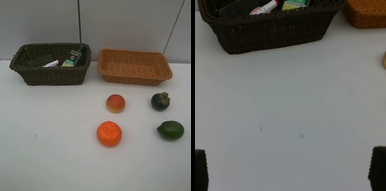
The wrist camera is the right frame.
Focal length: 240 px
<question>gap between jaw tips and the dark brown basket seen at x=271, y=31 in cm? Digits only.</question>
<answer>41.6</answer>
